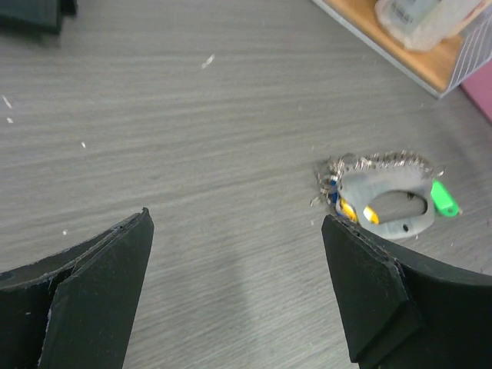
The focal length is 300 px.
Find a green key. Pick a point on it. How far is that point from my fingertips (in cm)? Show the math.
Where the fingertips would meet: at (239, 223), depth ≈ 14.9 cm
Green key: at (444, 203), depth ≈ 34.2 cm
Ahead = object depth - fingertip depth = 34.2 - 14.9 = 19.3 cm
Right of the fingertips ≈ 23.0 cm
Down from the fingertips ≈ 0.1 cm
Straight-line distance = √(ahead² + right² + down²) = √(19.3² + 23.0² + 0.1²) = 30.0 cm
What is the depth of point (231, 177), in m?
0.276
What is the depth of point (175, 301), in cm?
21.7
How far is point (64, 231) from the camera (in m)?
0.212
